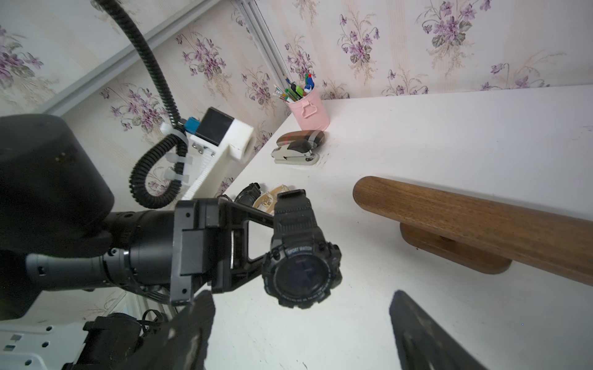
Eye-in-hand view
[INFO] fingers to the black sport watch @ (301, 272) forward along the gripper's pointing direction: 3.3 cm
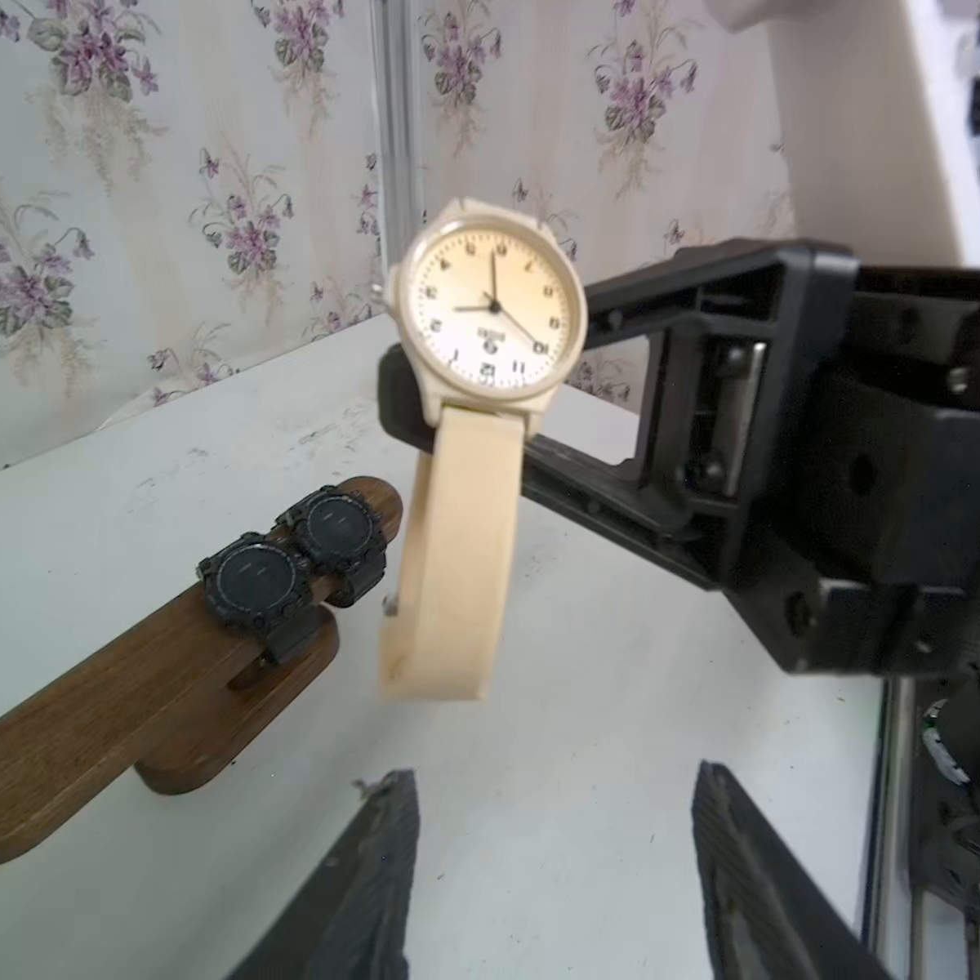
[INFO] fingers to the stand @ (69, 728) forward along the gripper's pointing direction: 10.9 cm
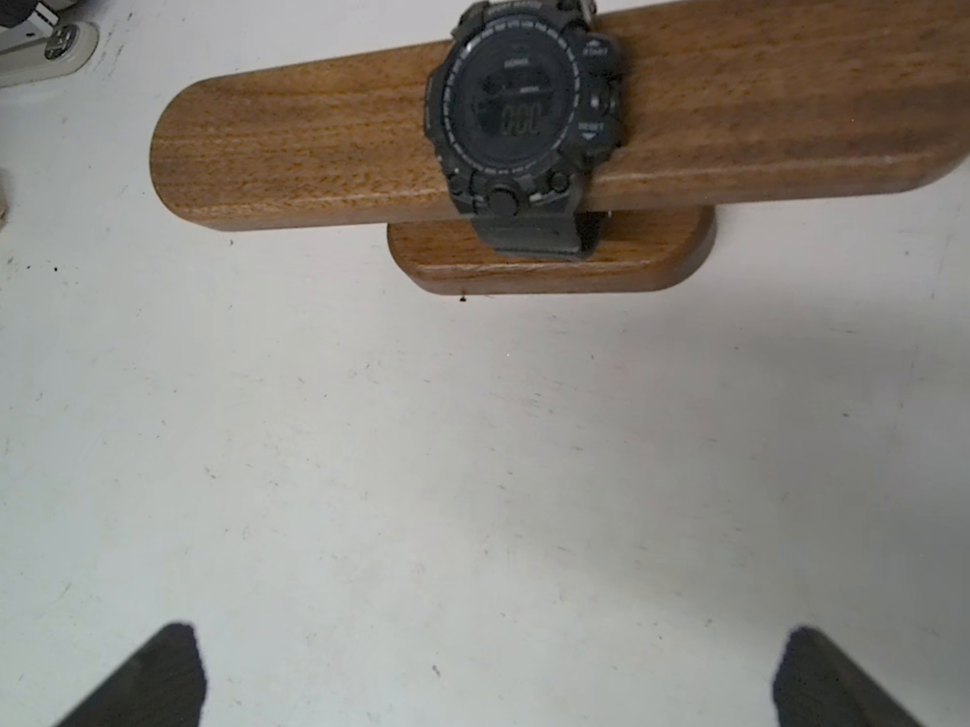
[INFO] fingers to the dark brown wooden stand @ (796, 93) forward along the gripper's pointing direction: 9.8 cm
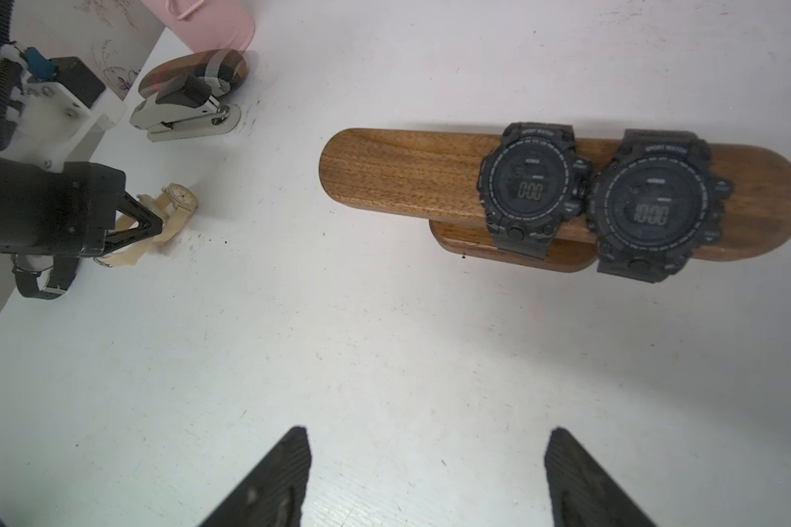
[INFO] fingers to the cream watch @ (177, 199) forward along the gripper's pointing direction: 28.6 cm
